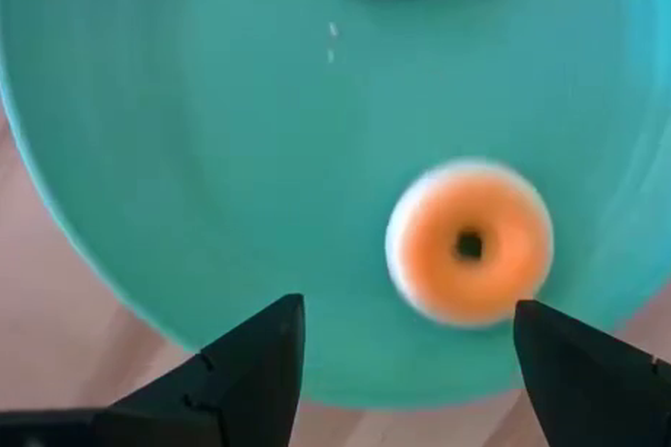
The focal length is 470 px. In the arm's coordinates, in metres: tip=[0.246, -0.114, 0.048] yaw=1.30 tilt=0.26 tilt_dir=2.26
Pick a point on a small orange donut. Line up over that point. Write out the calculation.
Small orange donut: pixel (469, 243)
Spot straight below the gripper: (394, 287)
Offset right in the picture ≈ 0.023 m
Offset up in the picture ≈ 0.012 m
Picture right, in the arm's axes = (cos(yaw), sin(yaw)) = (cos(1.30), sin(1.30)) = (0.267, 0.964)
Picture up, in the arm's axes = (-sin(yaw), cos(yaw)) = (-0.964, 0.267)
Move = offset right × picture right + offset up × picture up = 0.023 × (0.267, 0.964) + 0.012 × (-0.964, 0.267) = (-0.005, 0.025) m
New position = tip + move = (0.246, -0.114) + (-0.005, 0.025) = (0.241, -0.089) m
Distance to move = √((-0.005)² + 0.025²) = 0.025 m
Already lined up (within 0.02 m)? 0.025 ≥ 0.02, so no
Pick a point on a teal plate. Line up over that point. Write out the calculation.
Teal plate: pixel (124, 144)
Spot straight below the gripper: (394, 287)
Offset right in the picture ≈ -0.075 m
Offset up in the picture ≈ 0.041 m
Picture right, in the arm's axes = (cos(yaw), sin(yaw)) = (cos(1.30), sin(1.30)) = (0.267, 0.964)
Picture up, in the arm's axes = (-sin(yaw), cos(yaw)) = (-0.964, 0.267)
Move = offset right × picture right + offset up × picture up = -0.075 × (0.267, 0.964) + 0.041 × (-0.964, 0.267) = (-0.060, -0.061) m
New position = tip + move = (0.246, -0.114) + (-0.060, -0.061) = (0.186, -0.175) m
Distance to move = √((-0.060)² + (-0.061)²) = 0.086 m
Already lined up (within 0.02 m)? 0.086 ≥ 0.02, so no
